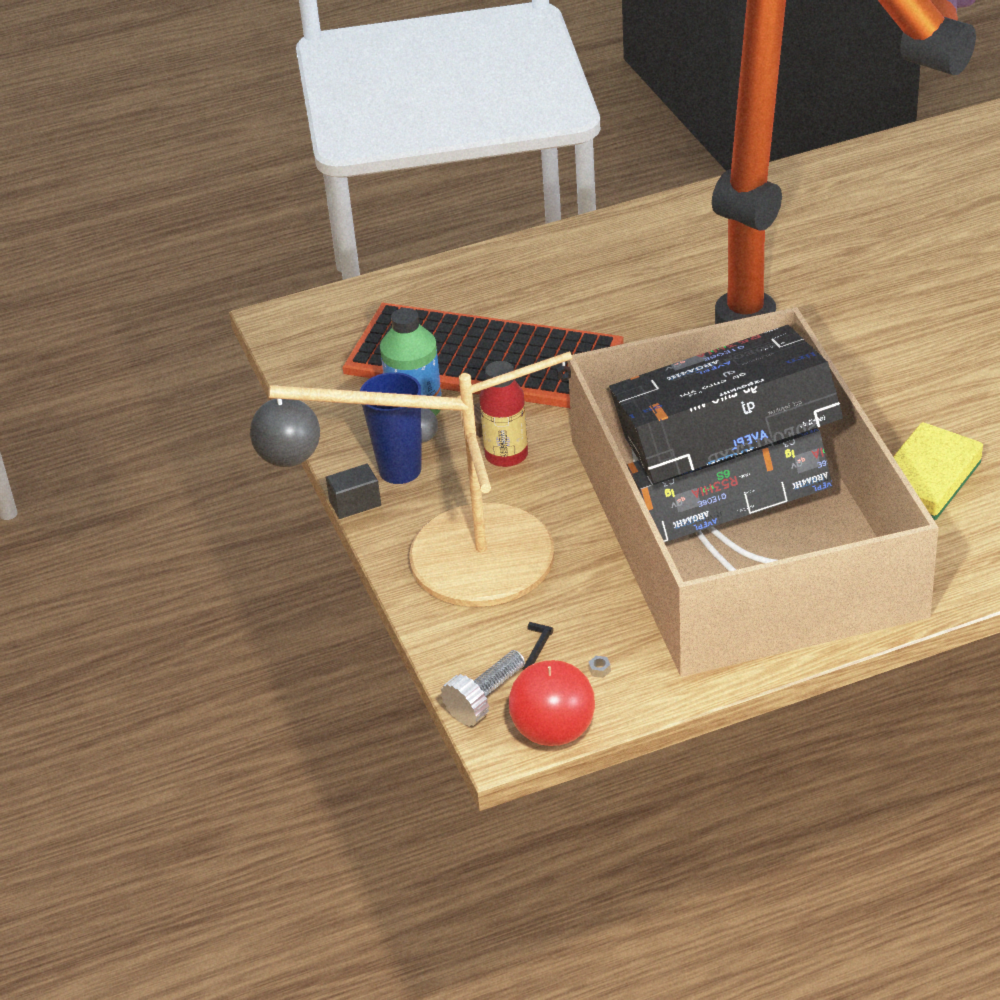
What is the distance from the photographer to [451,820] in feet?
9.277

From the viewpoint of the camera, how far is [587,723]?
200.3 centimetres

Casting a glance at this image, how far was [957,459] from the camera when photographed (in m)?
2.261

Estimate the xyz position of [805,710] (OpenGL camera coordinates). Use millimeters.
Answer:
(419, -288, -2934)

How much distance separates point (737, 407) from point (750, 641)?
228 mm

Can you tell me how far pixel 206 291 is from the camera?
12.420 feet

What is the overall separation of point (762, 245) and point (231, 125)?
2.025 metres

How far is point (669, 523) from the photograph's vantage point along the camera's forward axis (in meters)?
2.181

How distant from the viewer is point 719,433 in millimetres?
2087

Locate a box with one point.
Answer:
(735, 485)

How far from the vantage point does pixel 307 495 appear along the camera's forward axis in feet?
10.982

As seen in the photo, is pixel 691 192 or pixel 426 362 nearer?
pixel 426 362

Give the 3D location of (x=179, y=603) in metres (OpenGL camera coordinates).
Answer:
(-0.476, -0.154, -3.180)

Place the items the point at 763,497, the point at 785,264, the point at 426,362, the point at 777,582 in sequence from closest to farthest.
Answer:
the point at 777,582, the point at 763,497, the point at 426,362, the point at 785,264

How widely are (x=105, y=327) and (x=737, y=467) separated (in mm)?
1830

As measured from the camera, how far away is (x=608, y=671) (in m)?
2.093

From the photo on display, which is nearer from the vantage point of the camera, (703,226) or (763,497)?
(763,497)

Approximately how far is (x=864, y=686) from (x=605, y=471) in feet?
2.898

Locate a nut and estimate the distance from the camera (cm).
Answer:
(601, 670), 208.5 cm
